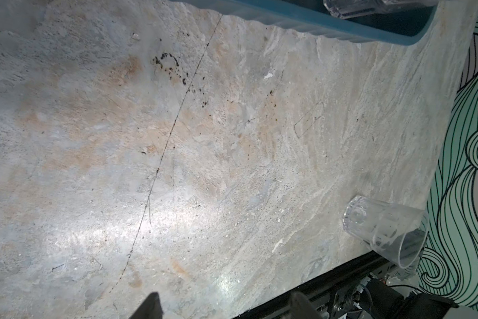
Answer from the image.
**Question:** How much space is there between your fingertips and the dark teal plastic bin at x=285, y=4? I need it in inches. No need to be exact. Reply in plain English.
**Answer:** About 7 in straight-line.

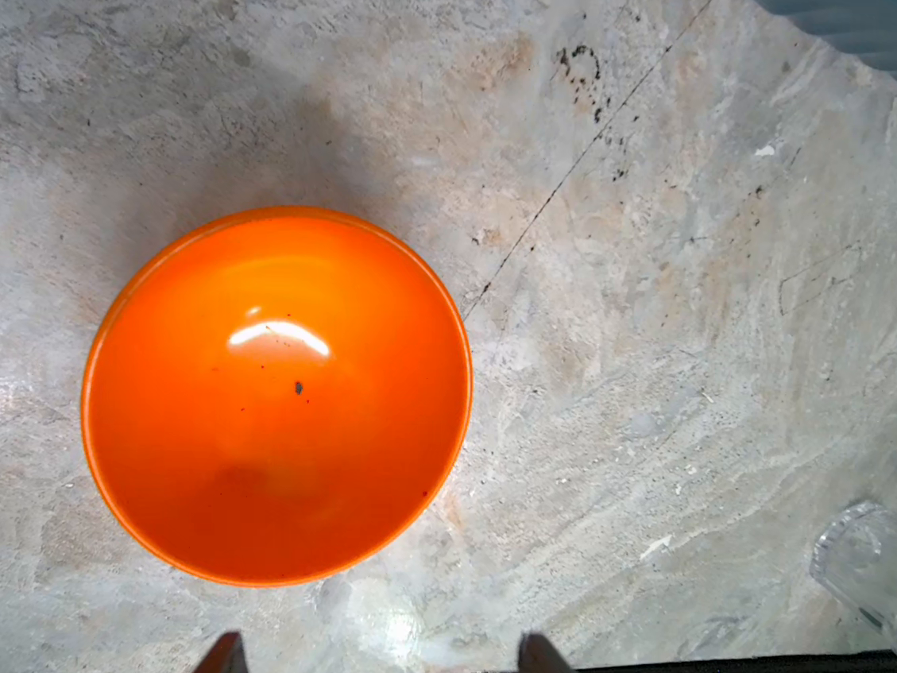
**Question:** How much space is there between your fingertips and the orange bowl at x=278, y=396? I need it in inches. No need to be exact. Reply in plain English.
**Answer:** About 5 in straight-line.

